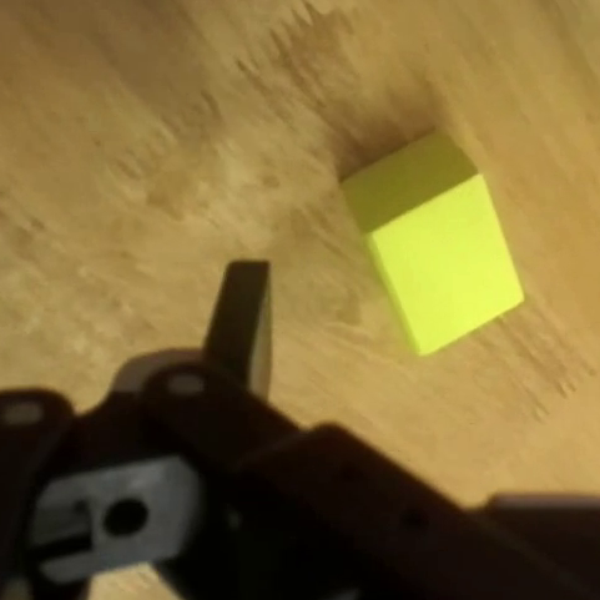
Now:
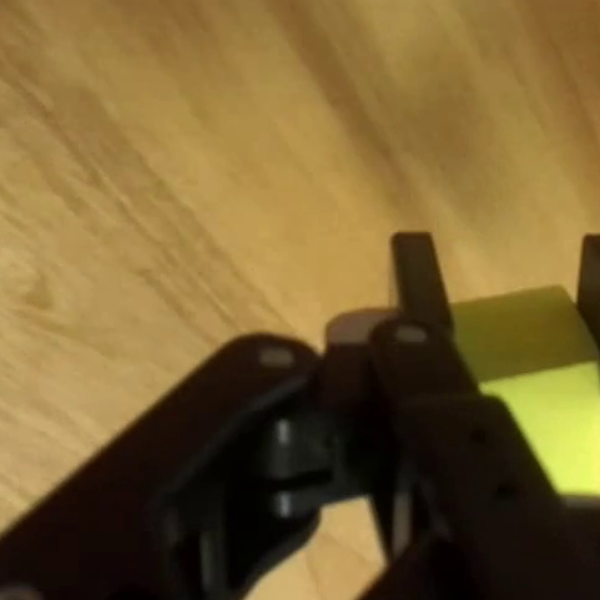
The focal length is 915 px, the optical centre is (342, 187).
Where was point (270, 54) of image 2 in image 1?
[539, 79]
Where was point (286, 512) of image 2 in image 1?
on the gripper
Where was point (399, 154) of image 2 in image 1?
out of view
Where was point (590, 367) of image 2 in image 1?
moved
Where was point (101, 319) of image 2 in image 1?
[397, 331]
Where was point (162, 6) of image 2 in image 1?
[454, 44]
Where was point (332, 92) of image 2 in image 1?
[590, 109]
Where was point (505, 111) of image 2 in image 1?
out of view
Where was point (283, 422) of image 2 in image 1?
on the gripper
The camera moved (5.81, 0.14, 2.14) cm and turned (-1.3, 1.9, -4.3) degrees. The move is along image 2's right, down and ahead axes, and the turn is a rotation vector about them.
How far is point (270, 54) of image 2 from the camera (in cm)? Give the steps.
Match in image 1: (539, 79)
Lens distortion: small
With the camera's turn undone = (539, 79) rotated by (1.3, -1.9, 4.3) degrees = (516, 73)
Parallax in x = 516 - 270 = 246 px
Pixels from centre = 516 - 342 = 174 px
Depth = (focal length * move right - pixels from centre * move ahead) / parallax = (915 * 5.81 - 174 * 2.14) / 246 = (5316.15 - 372.36) / 246 = 4943.79 / 246 = 20.1 cm
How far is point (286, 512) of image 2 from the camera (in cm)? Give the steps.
Match in image 1: it moves with the camera, so can't triangulate
Estimated depth ≈ 11.9 cm
